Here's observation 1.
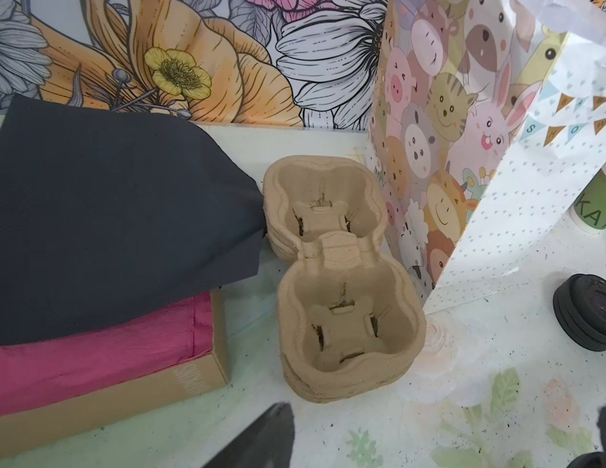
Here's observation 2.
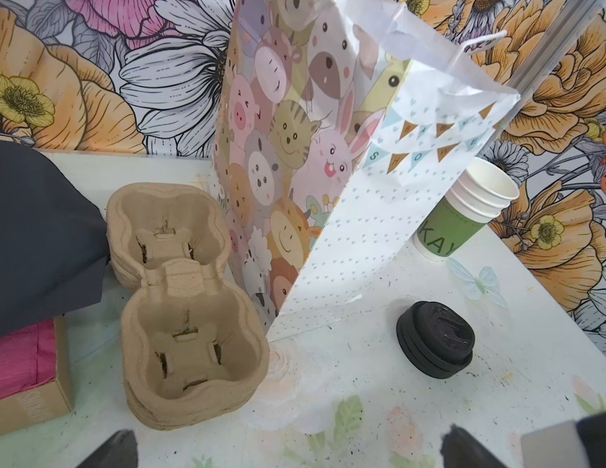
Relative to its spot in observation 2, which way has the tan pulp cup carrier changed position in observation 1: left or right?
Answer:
right
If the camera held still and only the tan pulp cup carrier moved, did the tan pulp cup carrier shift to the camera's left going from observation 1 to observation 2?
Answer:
yes
